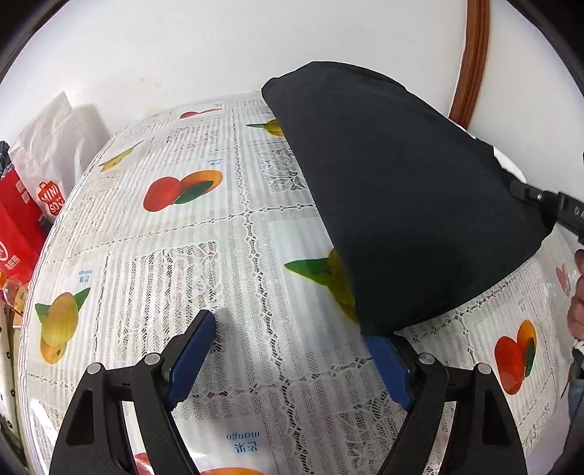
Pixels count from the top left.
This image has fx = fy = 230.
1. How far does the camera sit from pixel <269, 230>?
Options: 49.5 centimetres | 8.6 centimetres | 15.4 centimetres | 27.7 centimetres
15.4 centimetres
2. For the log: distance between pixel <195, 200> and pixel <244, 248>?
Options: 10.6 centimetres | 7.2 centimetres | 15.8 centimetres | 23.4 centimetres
7.2 centimetres
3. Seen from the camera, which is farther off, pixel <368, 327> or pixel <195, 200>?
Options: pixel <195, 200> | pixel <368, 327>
pixel <195, 200>
